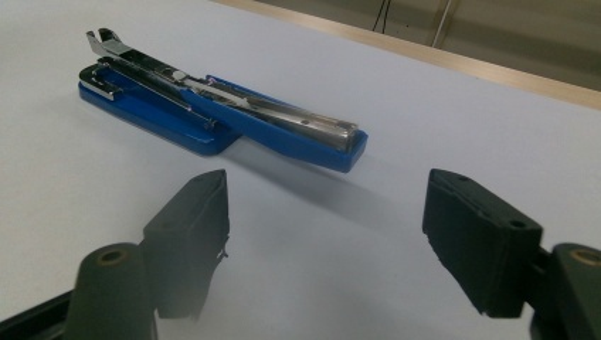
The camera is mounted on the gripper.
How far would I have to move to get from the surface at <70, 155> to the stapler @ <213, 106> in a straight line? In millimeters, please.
Around 93 mm

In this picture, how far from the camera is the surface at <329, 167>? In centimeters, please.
Around 15.8 cm

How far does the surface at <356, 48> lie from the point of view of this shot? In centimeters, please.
Around 32.2 cm

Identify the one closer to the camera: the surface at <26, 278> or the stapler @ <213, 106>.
The surface at <26, 278>

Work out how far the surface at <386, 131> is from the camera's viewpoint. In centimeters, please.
Around 22.2 cm

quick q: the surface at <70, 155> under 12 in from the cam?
Yep

